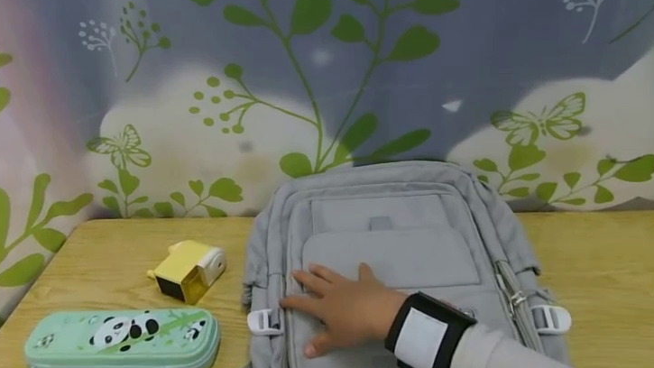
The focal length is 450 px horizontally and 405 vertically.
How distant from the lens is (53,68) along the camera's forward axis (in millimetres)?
584

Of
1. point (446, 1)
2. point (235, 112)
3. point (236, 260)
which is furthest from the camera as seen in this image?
point (236, 260)

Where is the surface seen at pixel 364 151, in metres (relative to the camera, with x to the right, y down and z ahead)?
(0.058, -0.055, 0.700)

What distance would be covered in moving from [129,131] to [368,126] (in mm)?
349

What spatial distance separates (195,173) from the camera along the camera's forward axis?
697 mm

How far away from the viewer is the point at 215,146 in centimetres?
65.3

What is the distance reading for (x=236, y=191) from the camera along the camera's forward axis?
71.9 centimetres

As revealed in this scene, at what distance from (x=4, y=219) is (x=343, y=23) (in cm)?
54.5

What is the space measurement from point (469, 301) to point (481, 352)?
6.35 inches

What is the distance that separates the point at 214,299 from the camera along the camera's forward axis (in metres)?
0.625

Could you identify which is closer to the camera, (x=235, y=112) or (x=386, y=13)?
(x=386, y=13)

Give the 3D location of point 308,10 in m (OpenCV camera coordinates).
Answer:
(-0.021, -0.225, 0.506)

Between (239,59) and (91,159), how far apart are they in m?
0.334

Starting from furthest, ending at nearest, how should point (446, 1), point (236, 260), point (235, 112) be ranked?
point (236, 260) > point (235, 112) > point (446, 1)

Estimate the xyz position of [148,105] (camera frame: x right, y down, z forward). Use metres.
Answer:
(-0.247, -0.119, 0.606)

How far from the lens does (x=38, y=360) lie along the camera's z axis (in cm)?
51.8

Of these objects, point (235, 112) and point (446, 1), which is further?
point (235, 112)

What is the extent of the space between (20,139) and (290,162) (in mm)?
394

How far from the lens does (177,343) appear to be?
0.523 meters

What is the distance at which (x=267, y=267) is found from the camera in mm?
592

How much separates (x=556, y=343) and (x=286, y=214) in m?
0.353

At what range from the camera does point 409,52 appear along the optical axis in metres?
0.566
